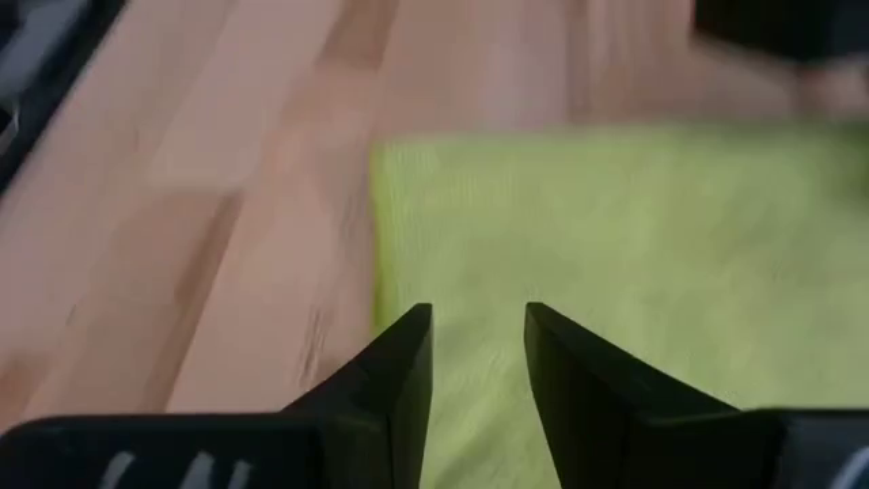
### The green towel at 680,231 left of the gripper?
no

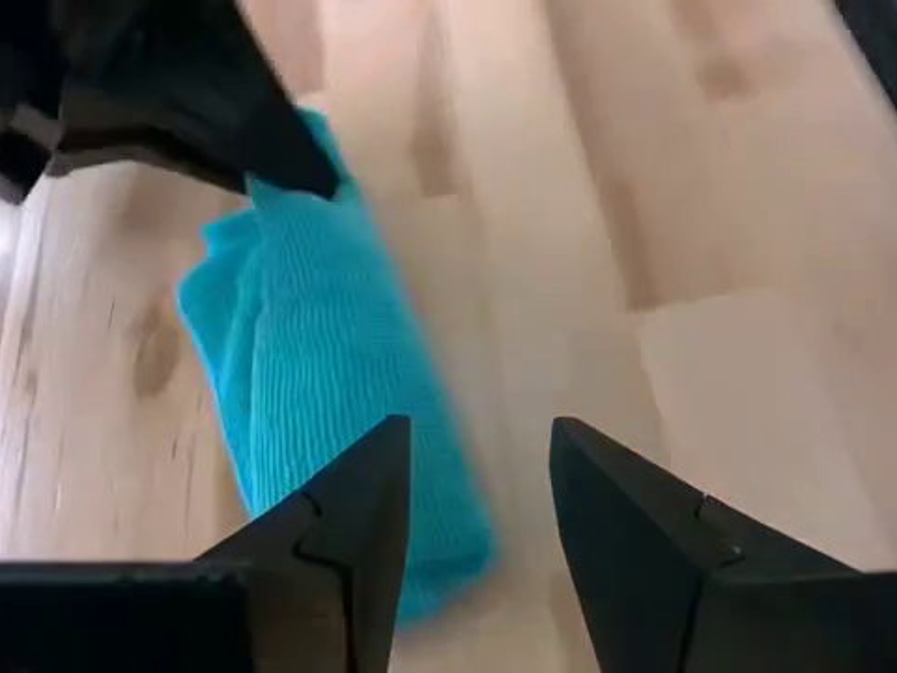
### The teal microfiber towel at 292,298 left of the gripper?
yes

